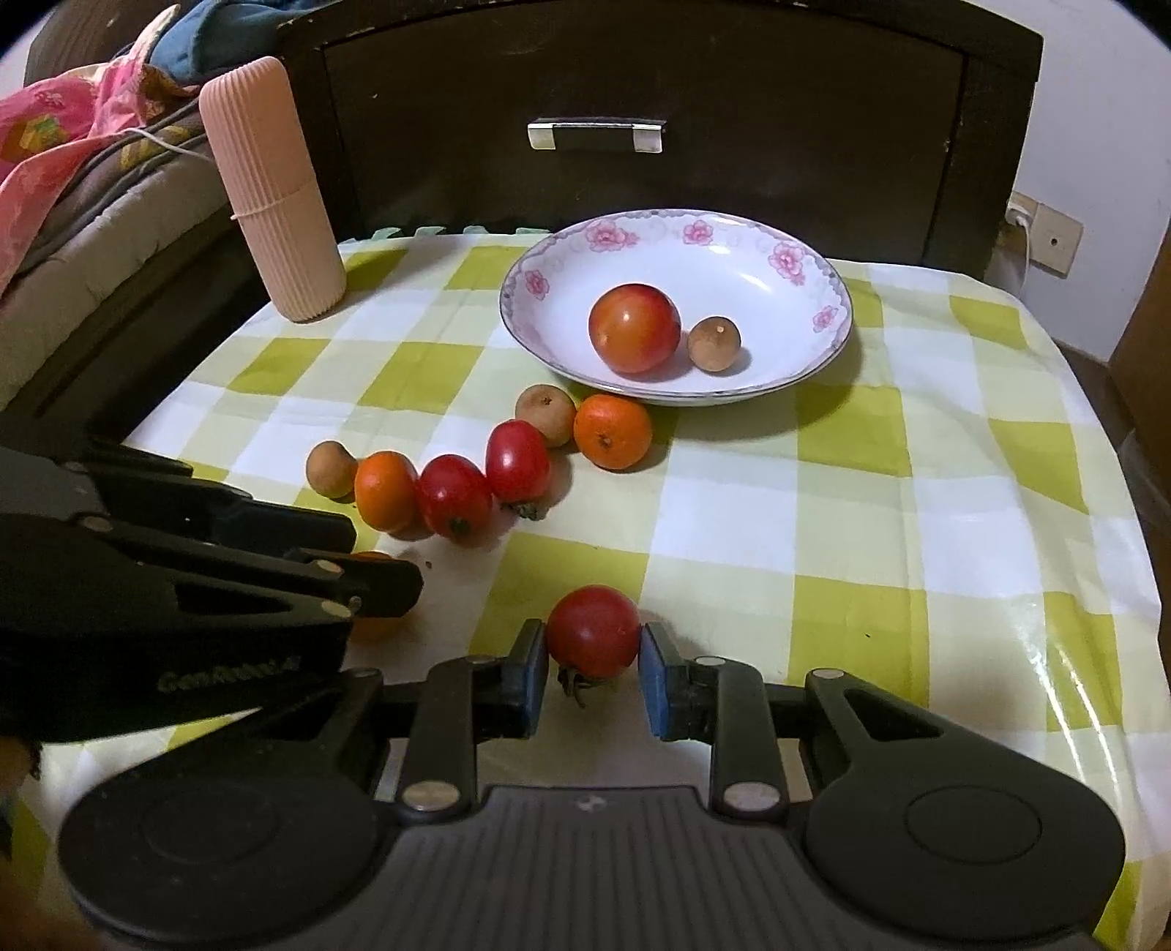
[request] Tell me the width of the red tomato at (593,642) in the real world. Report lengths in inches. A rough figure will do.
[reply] 1in
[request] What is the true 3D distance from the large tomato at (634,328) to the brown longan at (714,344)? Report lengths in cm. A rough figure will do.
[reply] 4cm
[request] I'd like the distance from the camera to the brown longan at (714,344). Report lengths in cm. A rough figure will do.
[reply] 24cm
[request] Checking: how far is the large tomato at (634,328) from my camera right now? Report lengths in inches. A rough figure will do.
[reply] 9in
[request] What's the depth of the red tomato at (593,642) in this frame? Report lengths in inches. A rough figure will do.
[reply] 5in
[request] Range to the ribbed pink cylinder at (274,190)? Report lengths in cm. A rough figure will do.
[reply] 25cm
